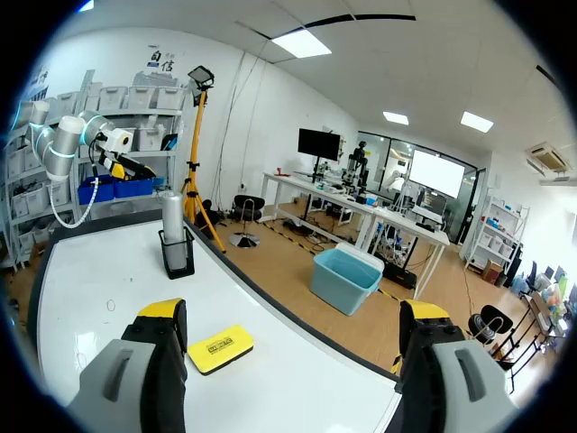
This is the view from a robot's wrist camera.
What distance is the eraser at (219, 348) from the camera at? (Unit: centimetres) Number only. 23.0
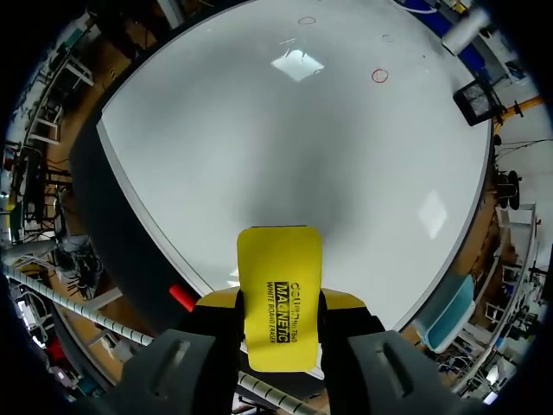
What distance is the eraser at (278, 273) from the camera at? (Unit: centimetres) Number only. 9.2
